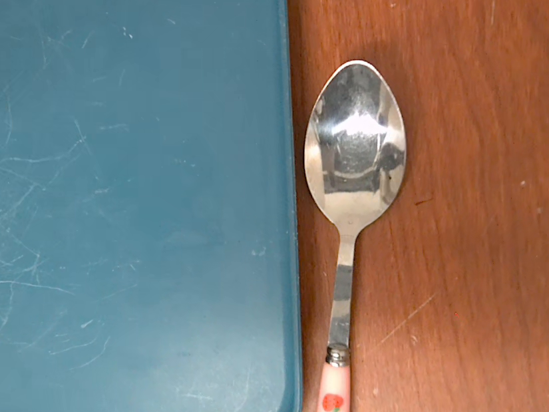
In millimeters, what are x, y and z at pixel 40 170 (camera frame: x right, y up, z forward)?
(-102, 14, 201)

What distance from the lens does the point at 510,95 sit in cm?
14.7

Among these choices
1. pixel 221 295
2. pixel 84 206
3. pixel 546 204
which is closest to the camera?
pixel 546 204

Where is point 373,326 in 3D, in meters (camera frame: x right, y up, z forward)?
(0.036, -0.041, 0.158)

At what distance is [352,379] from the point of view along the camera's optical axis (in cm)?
15.9

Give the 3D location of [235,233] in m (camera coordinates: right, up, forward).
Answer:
(-0.015, -0.011, 0.172)

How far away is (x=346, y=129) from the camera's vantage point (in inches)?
5.82

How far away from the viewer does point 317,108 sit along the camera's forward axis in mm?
156

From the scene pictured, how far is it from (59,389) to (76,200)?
3.12 inches

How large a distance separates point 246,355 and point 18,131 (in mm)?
137

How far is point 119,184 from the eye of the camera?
0.19 m

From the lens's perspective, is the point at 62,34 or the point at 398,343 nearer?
the point at 398,343

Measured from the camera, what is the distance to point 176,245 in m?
0.18

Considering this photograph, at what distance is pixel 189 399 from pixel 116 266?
0.06m

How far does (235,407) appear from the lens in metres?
0.17

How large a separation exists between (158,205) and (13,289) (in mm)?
83

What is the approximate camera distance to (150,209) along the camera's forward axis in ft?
0.60

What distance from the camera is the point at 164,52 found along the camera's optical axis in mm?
184

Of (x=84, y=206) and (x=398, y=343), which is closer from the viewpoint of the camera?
(x=398, y=343)

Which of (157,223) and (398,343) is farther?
(157,223)

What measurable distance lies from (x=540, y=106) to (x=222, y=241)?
118 mm

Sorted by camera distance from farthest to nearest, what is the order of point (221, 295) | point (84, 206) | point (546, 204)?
point (84, 206) > point (221, 295) > point (546, 204)

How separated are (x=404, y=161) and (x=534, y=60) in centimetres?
5.0
